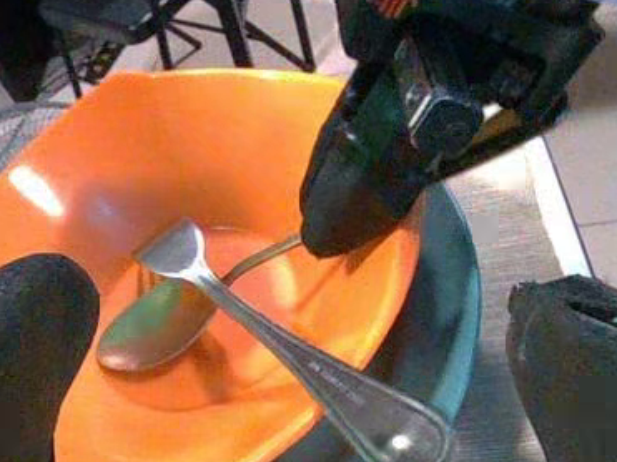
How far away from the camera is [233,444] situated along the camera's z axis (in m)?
0.194

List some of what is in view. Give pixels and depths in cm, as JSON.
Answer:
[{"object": "fork", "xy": [275, 344], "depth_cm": 19.1}, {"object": "teal dish", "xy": [434, 344], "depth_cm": 23.1}]

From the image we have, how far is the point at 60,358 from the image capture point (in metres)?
0.085

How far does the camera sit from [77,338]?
93mm

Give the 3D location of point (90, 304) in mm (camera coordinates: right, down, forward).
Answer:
(-33, 11, 100)

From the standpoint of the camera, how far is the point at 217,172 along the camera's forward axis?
0.290 m

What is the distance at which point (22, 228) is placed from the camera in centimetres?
25.4

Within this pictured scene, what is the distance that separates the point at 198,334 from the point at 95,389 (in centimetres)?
4.4

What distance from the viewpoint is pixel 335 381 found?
17.6cm

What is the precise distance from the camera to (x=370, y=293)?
21.6 cm

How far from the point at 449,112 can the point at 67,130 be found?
0.639ft

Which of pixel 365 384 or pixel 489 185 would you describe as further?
pixel 489 185

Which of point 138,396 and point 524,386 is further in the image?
point 138,396

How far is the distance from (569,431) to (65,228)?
0.756 ft

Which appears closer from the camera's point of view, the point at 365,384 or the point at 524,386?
the point at 524,386

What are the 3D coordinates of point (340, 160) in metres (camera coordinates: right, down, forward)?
(0.009, -0.020, 0.199)

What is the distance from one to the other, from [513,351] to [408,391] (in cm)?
12.7

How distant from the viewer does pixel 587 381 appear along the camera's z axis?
8.3 cm
